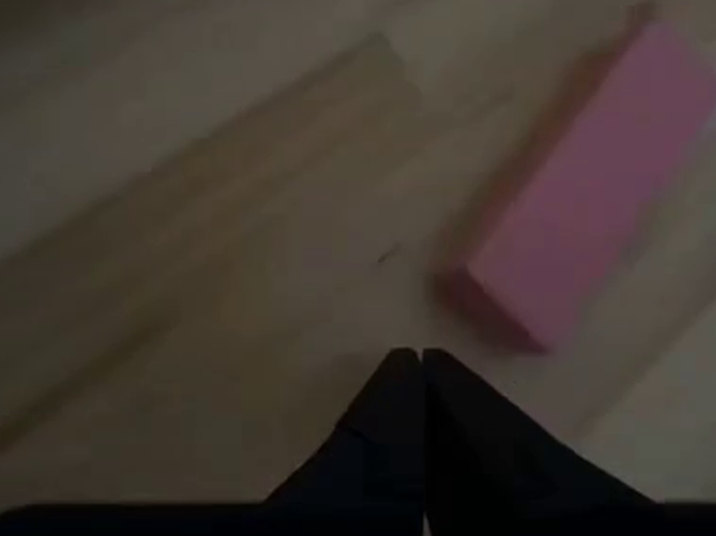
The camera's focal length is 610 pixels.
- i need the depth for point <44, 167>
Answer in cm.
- Point <44, 167> has a depth from the camera of 10.1 centimeters.
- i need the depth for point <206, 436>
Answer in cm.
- Point <206, 436> has a depth from the camera of 10.4 centimeters.
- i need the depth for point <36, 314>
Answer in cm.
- Point <36, 314> has a depth from the camera of 9.8 centimeters.
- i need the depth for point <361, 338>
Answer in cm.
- Point <361, 338> has a depth from the camera of 11.5 centimeters.
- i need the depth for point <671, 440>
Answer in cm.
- Point <671, 440> has a depth from the camera of 13.4 centimeters.
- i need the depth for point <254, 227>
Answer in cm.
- Point <254, 227> has a depth from the camera of 11.1 centimeters.
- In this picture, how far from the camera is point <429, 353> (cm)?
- The camera depth at point <429, 353> is 10.4 centimeters.
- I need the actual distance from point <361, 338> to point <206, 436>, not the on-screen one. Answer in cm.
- A string stretched from point <361, 338> to point <206, 436> would measure 3.2 centimeters.
